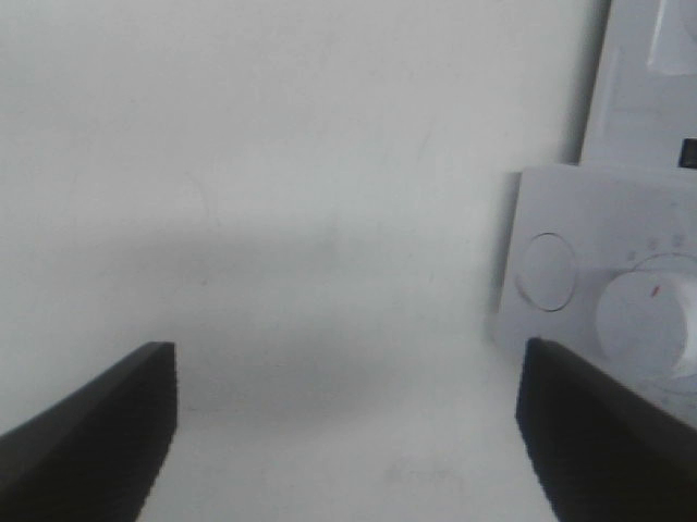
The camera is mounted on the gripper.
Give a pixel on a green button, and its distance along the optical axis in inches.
Not in view.
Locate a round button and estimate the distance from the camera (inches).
[546, 271], 10.0 in
